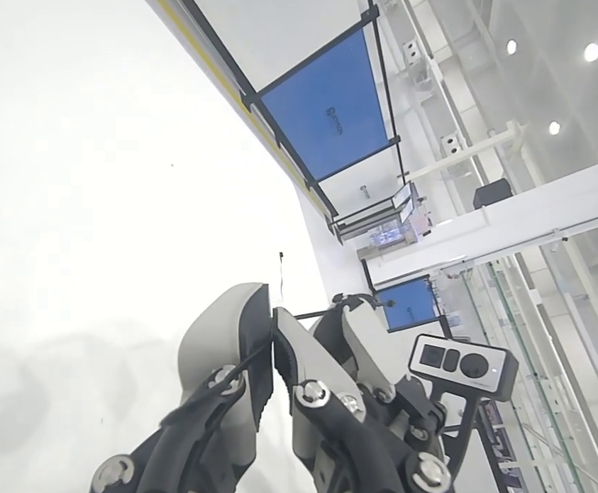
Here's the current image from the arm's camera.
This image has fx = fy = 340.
Operator: How far off is pixel column 223, row 155 from whoever took this picture (m)?
Robot: 0.44
Operator: Who's farther from the camera here, pixel column 237, row 111 or pixel column 549, row 431?
Robot: pixel column 549, row 431
Operator: Guess how far pixel column 577, row 404 is from the lens. Report lengths in m.
Robot: 4.10
